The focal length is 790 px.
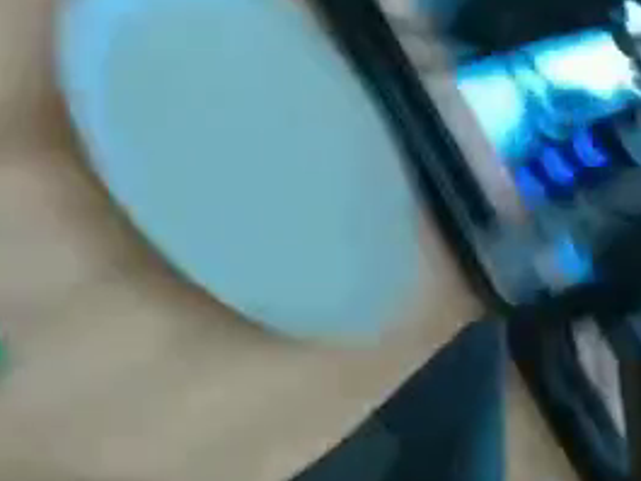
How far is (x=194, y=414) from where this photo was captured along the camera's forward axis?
394 mm

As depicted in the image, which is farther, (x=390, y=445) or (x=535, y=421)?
(x=535, y=421)

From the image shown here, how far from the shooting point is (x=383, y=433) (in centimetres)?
7.1

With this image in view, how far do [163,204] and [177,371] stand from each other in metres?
0.089

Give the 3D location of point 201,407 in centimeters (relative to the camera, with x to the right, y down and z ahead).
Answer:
(-5.3, 7.9, 39.7)

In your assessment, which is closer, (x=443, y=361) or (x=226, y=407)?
(x=443, y=361)

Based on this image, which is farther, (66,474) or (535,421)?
(535,421)

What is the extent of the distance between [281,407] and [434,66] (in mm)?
392

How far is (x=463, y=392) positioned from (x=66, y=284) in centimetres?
32.6

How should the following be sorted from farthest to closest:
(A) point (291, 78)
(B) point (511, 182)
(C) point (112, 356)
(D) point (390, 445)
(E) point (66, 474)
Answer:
(B) point (511, 182)
(A) point (291, 78)
(C) point (112, 356)
(E) point (66, 474)
(D) point (390, 445)

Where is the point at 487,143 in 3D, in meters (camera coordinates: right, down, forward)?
(0.152, -0.088, 0.701)

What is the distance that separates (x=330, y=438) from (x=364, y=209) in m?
0.176

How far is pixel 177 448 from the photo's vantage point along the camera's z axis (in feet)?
1.246

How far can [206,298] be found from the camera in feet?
1.407

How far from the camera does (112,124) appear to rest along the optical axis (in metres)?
0.426

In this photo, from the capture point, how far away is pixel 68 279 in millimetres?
383

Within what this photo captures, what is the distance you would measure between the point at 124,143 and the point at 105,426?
0.144 meters

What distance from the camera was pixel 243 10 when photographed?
562 millimetres

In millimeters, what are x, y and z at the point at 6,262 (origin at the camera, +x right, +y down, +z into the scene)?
(-128, 9, 367)

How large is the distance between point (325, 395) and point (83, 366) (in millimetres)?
139

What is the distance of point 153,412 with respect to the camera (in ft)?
1.245

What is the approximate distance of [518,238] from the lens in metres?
0.654

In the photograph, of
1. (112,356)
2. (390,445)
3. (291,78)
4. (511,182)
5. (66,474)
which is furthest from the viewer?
(511,182)
